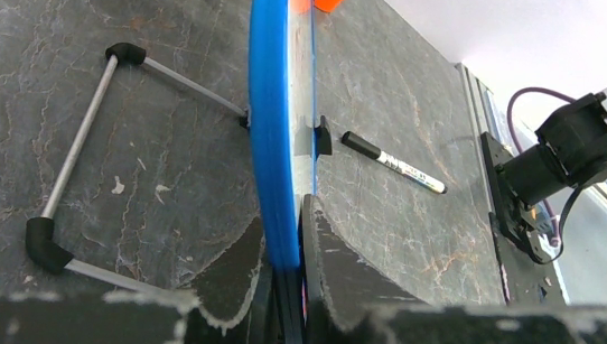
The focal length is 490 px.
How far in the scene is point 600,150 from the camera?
518 millimetres

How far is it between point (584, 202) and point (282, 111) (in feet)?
3.05

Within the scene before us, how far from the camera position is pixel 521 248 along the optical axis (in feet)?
1.81

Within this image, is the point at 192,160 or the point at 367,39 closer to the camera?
the point at 192,160

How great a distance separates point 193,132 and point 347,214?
135mm

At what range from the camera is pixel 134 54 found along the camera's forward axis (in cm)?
29.9

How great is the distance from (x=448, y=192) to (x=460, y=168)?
0.07 meters

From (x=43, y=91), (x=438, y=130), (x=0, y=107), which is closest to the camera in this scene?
(x=0, y=107)

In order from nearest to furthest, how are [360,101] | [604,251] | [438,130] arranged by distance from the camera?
[360,101] < [438,130] < [604,251]

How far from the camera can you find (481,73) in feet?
2.84

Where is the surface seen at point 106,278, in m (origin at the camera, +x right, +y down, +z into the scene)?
(-0.088, 0.047, 0.217)

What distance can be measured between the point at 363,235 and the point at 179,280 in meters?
0.17

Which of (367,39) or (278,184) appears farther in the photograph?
(367,39)

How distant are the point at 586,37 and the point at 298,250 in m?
0.88

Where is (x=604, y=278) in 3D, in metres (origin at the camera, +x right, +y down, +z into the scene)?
(0.426, 0.150, 0.697)

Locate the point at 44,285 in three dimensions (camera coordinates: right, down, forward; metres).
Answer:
(-0.107, 0.046, 0.200)

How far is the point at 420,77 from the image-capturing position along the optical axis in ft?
2.18

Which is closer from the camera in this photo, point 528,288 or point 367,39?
point 528,288

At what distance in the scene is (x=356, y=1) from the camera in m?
0.67

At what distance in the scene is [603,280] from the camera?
683 mm

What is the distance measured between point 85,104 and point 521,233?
0.48 meters

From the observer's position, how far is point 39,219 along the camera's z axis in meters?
0.21

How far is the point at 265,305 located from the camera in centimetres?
7.1
